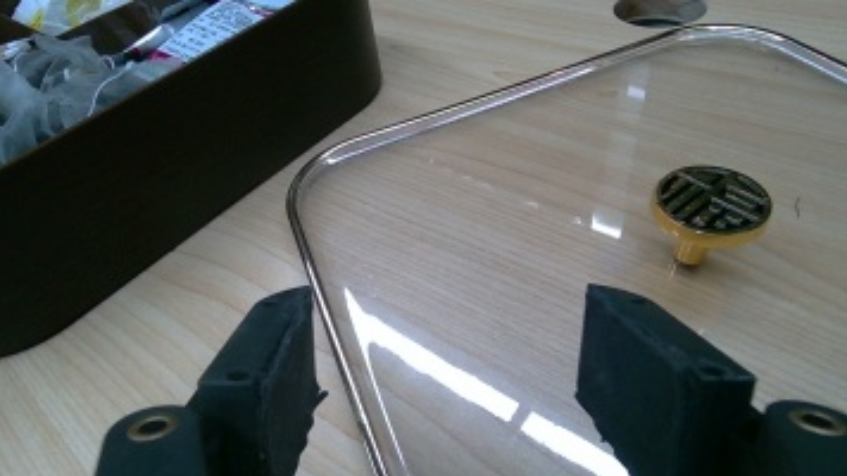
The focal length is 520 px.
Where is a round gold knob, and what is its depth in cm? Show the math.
Pixel: (710, 205)
Edge pixels: (664, 230), (755, 184)
Size in pixels = sqrt((755 - 664)^2 + (230 - 184)^2) = 102 px
Real size: about 3.3 cm
Distance = focal length * real size / size in pixels = 520 * 3.3 / 102 = 16.8 cm
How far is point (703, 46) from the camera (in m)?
0.267
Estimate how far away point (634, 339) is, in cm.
8.1
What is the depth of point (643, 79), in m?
0.255
